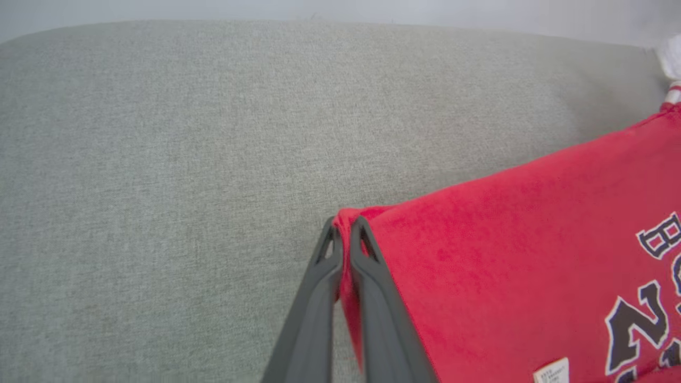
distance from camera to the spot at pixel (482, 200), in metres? 0.169 m
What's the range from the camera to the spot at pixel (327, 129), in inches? 7.6 in
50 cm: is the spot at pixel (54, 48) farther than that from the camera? No
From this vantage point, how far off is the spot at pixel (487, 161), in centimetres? 19.7 cm
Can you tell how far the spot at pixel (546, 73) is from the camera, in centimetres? 27.9 cm
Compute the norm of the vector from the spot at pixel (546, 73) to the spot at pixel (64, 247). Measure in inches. 17.2 in
